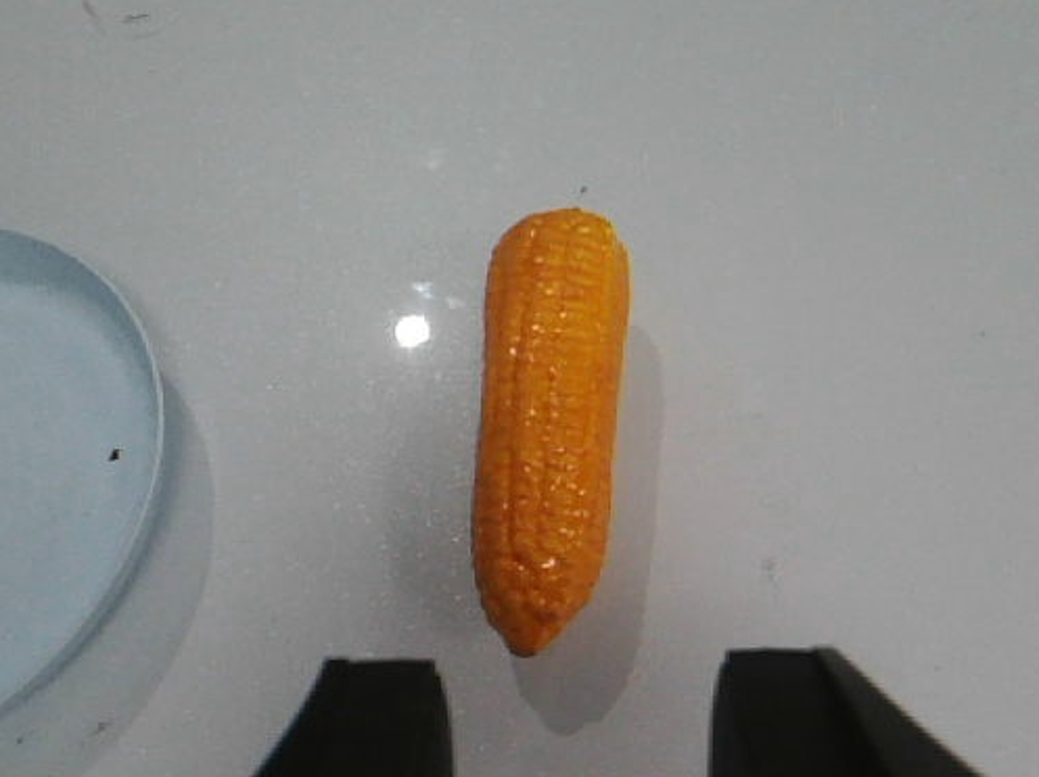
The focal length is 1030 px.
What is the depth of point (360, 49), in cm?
40.1
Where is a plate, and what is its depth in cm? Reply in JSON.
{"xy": [30, 387], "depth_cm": 34.7}
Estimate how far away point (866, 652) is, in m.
0.298
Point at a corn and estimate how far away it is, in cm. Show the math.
Location: (559, 293)
Endpoints: (535, 651), (563, 209)
Span in the image = √((563 - 535)² + (651 - 209)²) = 443 px
Physical span ≈ 13.2 cm
Depth = focal length × physical span / span in the image = 1030 × 13.2 / 443 = 30.7 cm
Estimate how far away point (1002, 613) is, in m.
0.300
